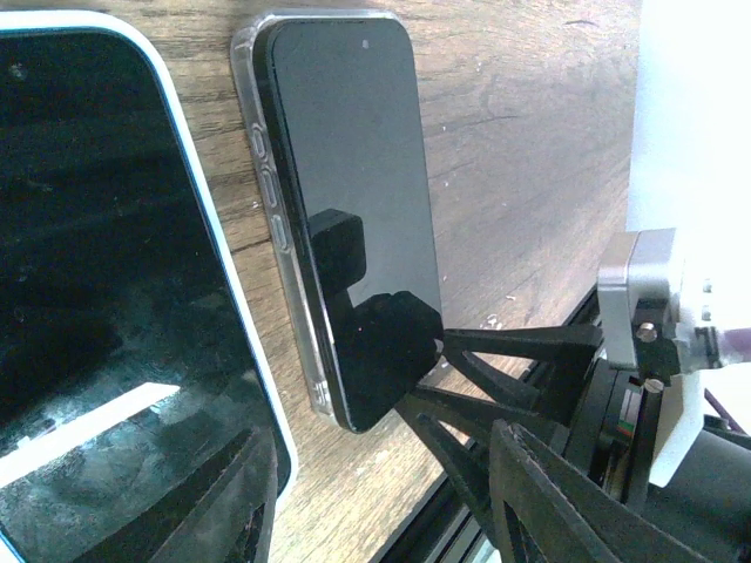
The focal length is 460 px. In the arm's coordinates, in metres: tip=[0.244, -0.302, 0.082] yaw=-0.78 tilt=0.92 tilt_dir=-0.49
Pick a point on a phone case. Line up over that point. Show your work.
Phone case: at (241, 52)
Where the gripper would land: (215, 379)
Offset right in the image ≈ 0.022 m
Offset up in the image ≈ 0.093 m
Image right, in the arm's axes = (cos(yaw), sin(yaw)) = (cos(-0.78), sin(-0.78)) = (0.711, -0.703)
Image up, in the arm's axes = (-sin(yaw), cos(yaw)) = (0.703, 0.711)
Move = offset right · image right + offset up · image up = 0.022 · (0.711, -0.703) + 0.093 · (0.703, 0.711) = (0.081, 0.051) m
New position = tip + move = (0.244, -0.302) + (0.081, 0.051) = (0.325, -0.251) m
Distance to move = √(0.081² + 0.051²) = 0.096 m
Lined up before moving (within 0.02 m)? 0.096 ≥ 0.02, so no
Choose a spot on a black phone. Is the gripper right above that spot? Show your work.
Black phone: at (326, 81)
Where the gripper would land: (215, 379)
Offset right in the image ≈ 0.044 m
Offset up in the image ≈ 0.087 m
Image right, in the arm's axes = (cos(yaw), sin(yaw)) = (cos(-0.78), sin(-0.78)) = (0.711, -0.703)
Image up, in the arm's axes = (-sin(yaw), cos(yaw)) = (0.703, 0.711)
Move = offset right · image right + offset up · image up = 0.044 · (0.711, -0.703) + 0.087 · (0.703, 0.711) = (0.092, 0.031) m
New position = tip + move = (0.244, -0.302) + (0.092, 0.031) = (0.336, -0.271) m
Distance to move = √(0.092² + 0.031²) = 0.097 m
Lined up (within 0.02 m)? 0.097 ≥ 0.02, so no
